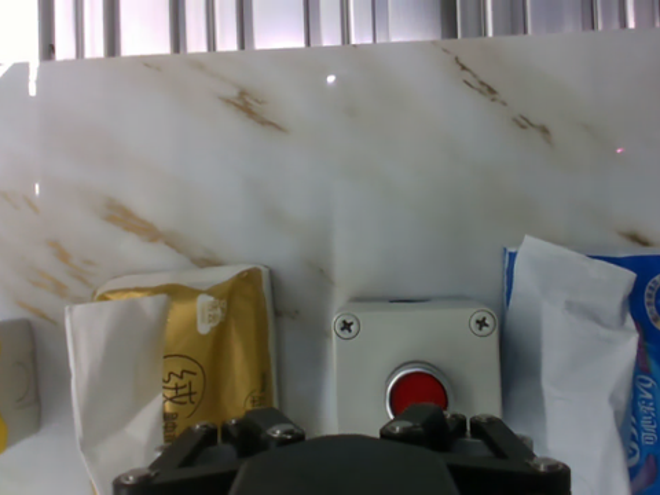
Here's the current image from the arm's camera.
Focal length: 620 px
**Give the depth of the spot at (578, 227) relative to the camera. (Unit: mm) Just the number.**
350

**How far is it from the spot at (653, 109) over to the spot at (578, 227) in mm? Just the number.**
79

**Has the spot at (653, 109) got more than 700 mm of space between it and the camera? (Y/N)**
N

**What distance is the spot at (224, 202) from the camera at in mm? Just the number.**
367

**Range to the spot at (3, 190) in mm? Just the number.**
378

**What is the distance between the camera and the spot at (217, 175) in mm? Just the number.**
368

